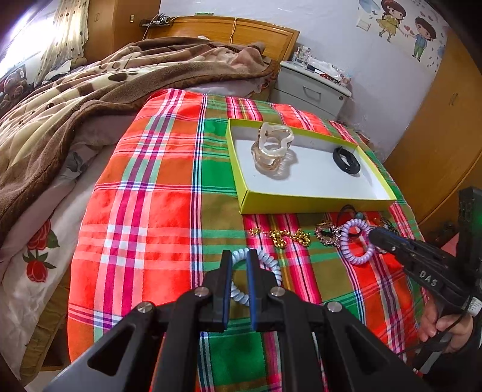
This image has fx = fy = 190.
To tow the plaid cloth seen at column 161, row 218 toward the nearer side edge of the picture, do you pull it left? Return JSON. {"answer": "yes"}
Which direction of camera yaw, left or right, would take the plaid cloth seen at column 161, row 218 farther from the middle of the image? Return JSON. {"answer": "right"}
